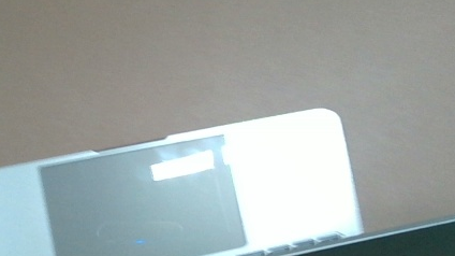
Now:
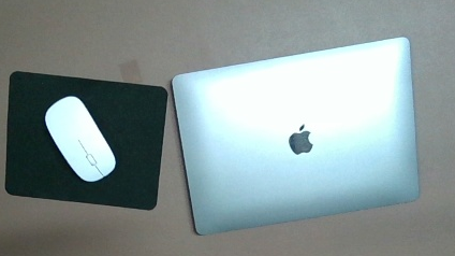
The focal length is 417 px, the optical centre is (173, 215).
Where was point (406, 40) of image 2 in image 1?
[332, 117]
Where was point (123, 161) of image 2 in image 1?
out of view
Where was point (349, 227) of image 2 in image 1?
out of view
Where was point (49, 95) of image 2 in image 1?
out of view
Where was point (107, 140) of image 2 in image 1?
out of view
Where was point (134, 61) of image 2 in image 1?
out of view
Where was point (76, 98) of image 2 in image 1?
out of view
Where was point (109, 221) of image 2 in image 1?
out of view
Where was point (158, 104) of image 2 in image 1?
out of view
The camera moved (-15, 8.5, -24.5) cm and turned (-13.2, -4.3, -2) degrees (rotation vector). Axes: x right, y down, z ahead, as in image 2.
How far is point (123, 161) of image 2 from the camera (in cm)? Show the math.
Match in image 1: out of view, so can't triangulate
Depth by eye ≈ 55.4 cm
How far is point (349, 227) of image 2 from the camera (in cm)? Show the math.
Match in image 1: out of view, so can't triangulate
Depth by eye ≈ 56.7 cm
